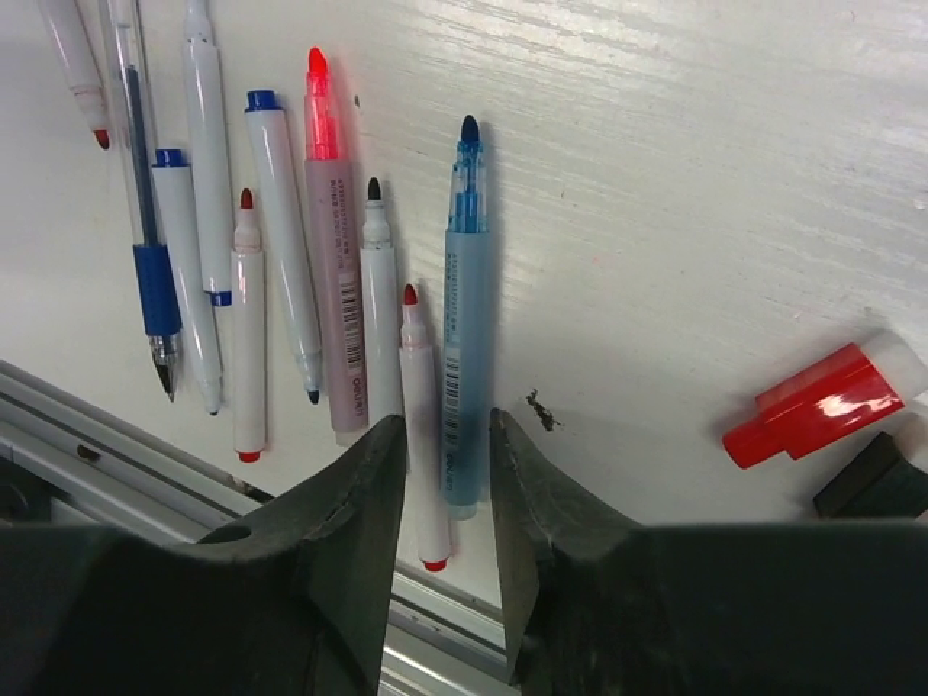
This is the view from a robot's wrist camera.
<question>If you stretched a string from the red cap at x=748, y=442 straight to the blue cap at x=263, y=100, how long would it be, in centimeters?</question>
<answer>14.4 centimeters</answer>
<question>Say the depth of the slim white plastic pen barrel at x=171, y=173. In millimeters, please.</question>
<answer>163 millimeters</answer>
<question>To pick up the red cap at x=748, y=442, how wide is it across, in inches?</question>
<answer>0.4 inches</answer>
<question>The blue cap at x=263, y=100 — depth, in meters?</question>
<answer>0.146 meters</answer>
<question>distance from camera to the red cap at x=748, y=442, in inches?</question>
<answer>5.0 inches</answer>
